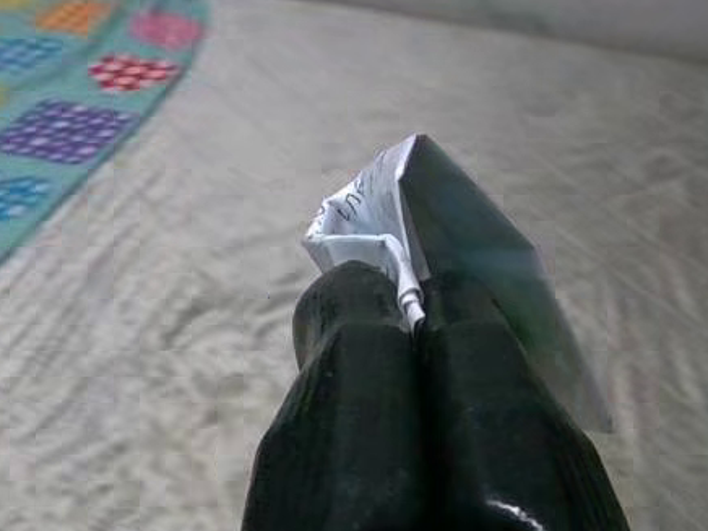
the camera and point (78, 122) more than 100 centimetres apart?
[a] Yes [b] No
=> b
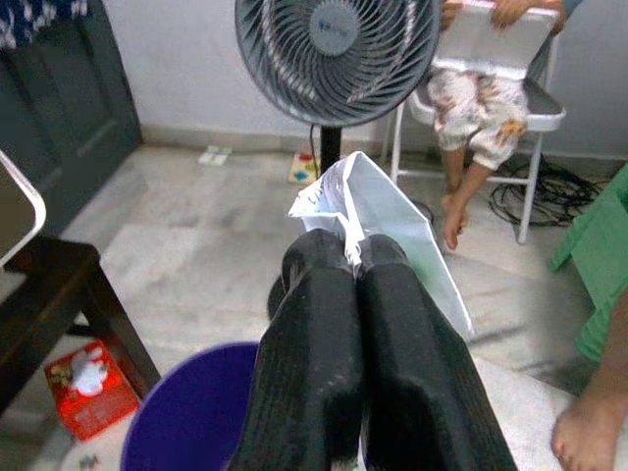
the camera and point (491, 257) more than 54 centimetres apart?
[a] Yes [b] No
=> a
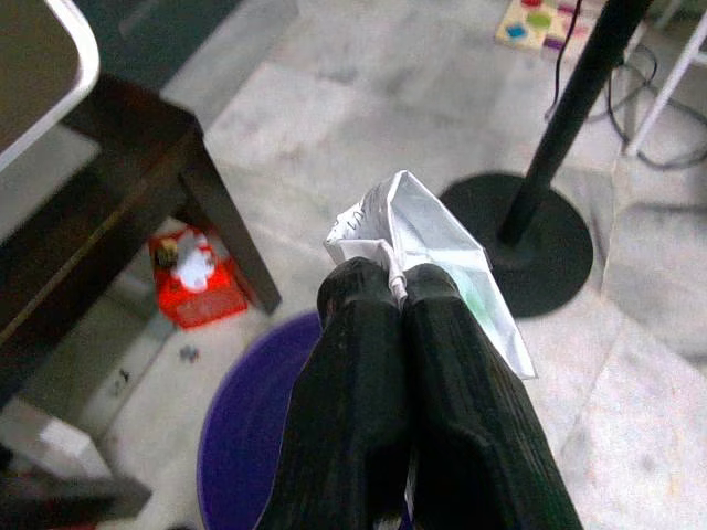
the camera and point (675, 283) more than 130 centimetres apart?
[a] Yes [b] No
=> b
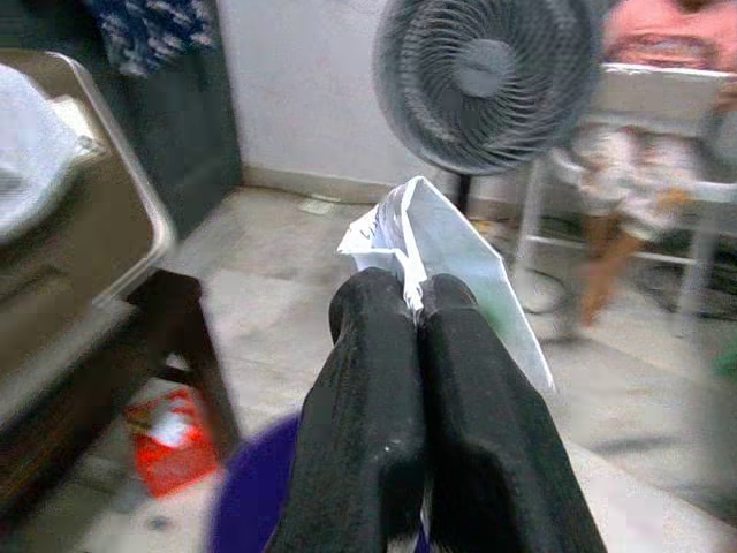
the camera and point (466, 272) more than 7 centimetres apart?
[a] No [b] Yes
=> b
